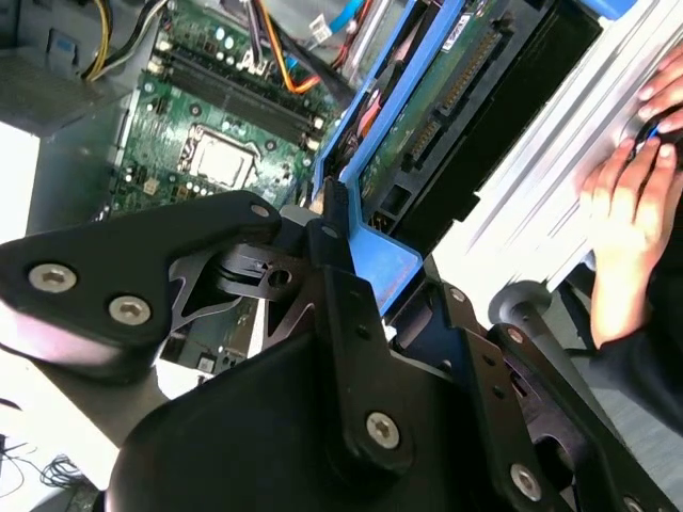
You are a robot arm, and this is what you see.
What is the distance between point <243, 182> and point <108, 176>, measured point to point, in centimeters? ~13.5 cm
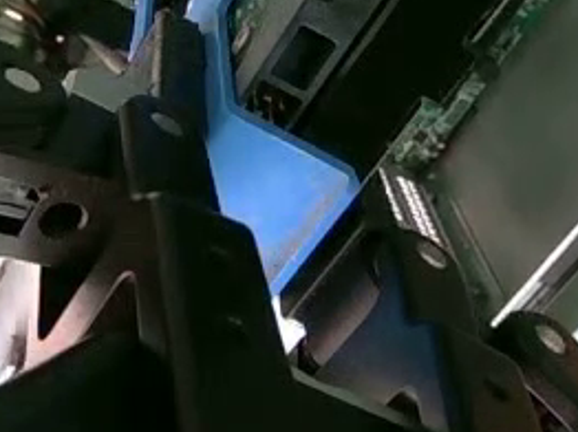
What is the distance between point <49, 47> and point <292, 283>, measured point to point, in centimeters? ~26.5 cm
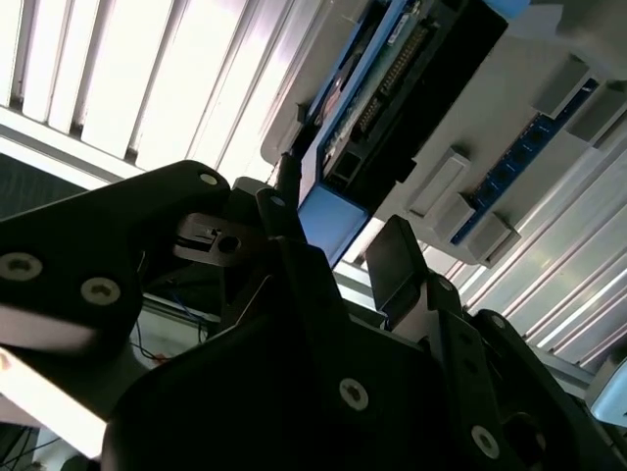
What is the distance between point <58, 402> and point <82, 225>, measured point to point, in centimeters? ~3.2 cm
